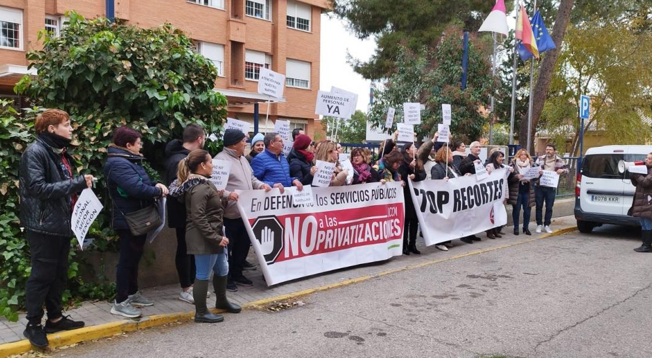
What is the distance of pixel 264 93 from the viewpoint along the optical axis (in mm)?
8434

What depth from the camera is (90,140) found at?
5908 millimetres

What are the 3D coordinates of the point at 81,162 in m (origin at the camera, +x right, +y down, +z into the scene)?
(-2.55, -0.17, 5.80)

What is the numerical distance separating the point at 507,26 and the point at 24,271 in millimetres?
14084

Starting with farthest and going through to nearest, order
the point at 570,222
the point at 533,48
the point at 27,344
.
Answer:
the point at 533,48 > the point at 570,222 > the point at 27,344

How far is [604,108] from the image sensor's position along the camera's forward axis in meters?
24.3

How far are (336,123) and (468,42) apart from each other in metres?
5.98

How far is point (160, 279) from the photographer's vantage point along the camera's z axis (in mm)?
6557

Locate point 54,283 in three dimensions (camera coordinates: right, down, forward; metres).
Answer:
(-2.30, 0.88, 4.71)

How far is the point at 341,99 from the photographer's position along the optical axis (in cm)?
864

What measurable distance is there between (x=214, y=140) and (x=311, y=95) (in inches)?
1024

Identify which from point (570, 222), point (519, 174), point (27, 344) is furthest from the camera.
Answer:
point (570, 222)

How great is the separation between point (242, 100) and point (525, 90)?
20.0 meters

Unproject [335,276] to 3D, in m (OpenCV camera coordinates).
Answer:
(0.13, 1.32, 7.49)

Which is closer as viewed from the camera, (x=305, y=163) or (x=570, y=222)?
(x=305, y=163)

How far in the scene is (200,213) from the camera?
509cm

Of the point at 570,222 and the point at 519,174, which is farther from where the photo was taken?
the point at 570,222

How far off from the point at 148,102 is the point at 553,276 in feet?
19.2

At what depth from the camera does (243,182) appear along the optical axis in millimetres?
6490

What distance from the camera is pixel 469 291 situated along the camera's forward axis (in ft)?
22.4

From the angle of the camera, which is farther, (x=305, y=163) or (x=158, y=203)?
(x=305, y=163)

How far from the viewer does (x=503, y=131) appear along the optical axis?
6425cm

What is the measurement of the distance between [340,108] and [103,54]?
3.74 m
